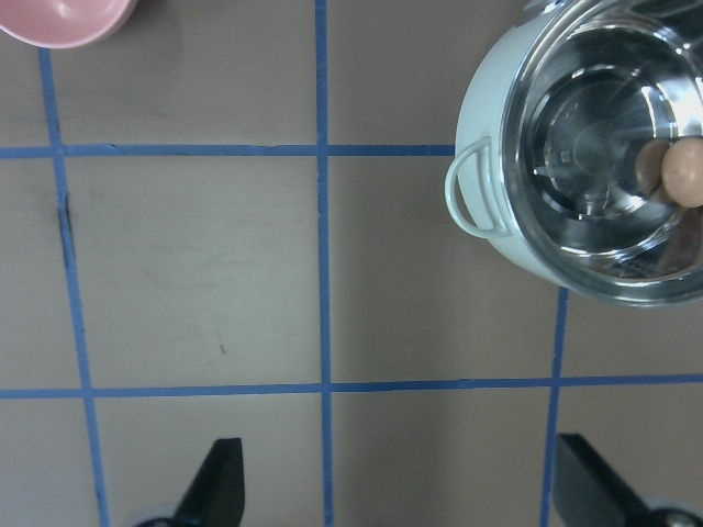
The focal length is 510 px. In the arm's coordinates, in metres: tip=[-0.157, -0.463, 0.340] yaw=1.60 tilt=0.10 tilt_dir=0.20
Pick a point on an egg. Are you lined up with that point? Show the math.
Egg: pixel (682, 164)
Spot straight below the gripper: (361, 254)
Error right in the picture ≈ 0.272 m
Error up in the picture ≈ 0.083 m
Picture right, in the arm's axes = (cos(yaw), sin(yaw)) = (cos(1.60), sin(1.60)) = (-0.029, 1.000)
Picture up, in the arm's axes = (-sin(yaw), cos(yaw)) = (-1.000, -0.029)
Move = error right × picture right + error up × picture up = 0.272 × (-0.029, 1.000) + 0.083 × (-1.000, -0.029) = (-0.091, 0.270) m
New position = tip + move = (-0.157, -0.463) + (-0.091, 0.270) = (-0.248, -0.193) m
Distance to move = √((-0.091)² + 0.270²) = 0.285 m
Lined up (within 0.02 m)? 0.285 ≥ 0.02, so no
